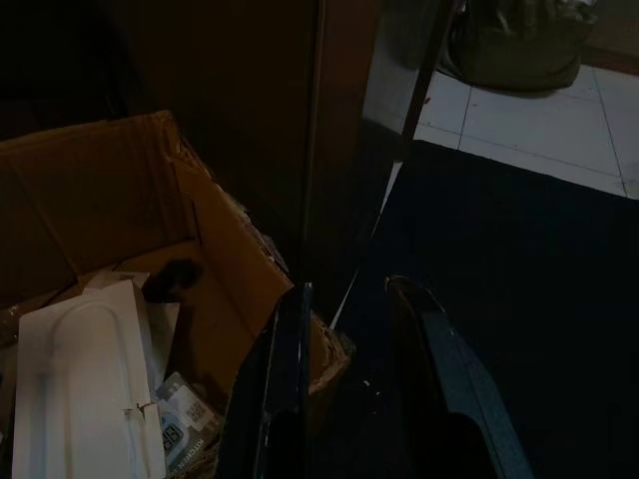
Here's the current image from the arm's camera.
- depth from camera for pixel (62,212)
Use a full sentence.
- Relative to the camera, pixel (62,212) sits at a depth of 0.391 metres.
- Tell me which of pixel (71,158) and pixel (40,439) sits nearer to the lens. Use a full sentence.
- Between pixel (71,158) and pixel (40,439), the one closer to the camera is pixel (40,439).
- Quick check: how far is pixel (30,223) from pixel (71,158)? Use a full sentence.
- The straight-line distance between pixel (30,223) and pixel (71,158) is 0.077 metres.
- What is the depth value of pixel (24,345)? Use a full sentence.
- Looking through the camera, pixel (24,345) is about 0.354 metres away.
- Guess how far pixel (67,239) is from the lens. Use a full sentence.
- Pixel (67,239) is at a depth of 0.413 metres.
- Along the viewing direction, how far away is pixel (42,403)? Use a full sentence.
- The distance between the lens and pixel (42,403) is 0.328 metres.
